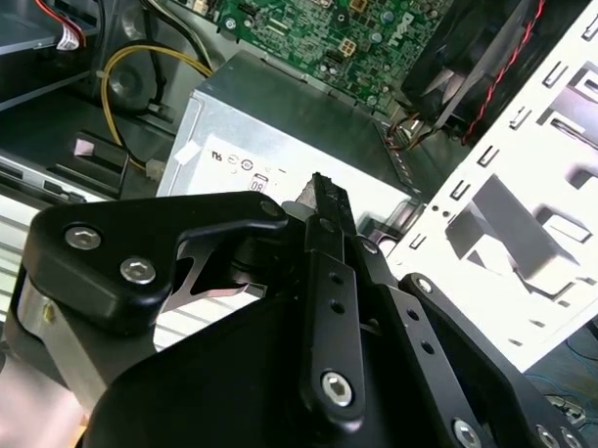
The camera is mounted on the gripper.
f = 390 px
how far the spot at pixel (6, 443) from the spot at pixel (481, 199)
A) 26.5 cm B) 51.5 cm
B
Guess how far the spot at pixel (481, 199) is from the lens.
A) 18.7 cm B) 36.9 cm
B
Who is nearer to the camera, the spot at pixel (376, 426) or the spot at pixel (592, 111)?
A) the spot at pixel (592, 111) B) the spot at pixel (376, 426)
B
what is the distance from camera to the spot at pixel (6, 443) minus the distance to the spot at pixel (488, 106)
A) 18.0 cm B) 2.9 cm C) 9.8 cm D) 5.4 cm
A
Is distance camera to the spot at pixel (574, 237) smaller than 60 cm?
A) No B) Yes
B
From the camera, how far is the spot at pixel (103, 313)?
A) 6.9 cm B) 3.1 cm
A
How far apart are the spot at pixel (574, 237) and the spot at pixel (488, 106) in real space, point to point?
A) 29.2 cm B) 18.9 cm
A
